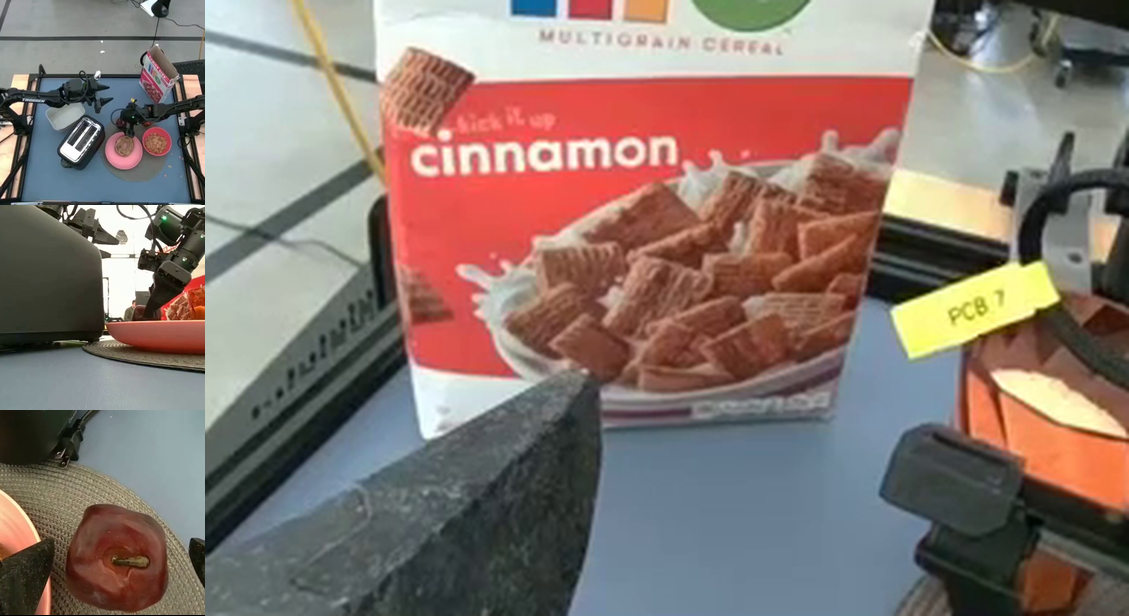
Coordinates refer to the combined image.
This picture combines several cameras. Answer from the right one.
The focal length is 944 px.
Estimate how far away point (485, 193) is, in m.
0.351
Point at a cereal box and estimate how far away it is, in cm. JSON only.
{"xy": [662, 76], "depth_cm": 34.2}
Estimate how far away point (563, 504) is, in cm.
9.3
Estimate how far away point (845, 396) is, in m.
0.481
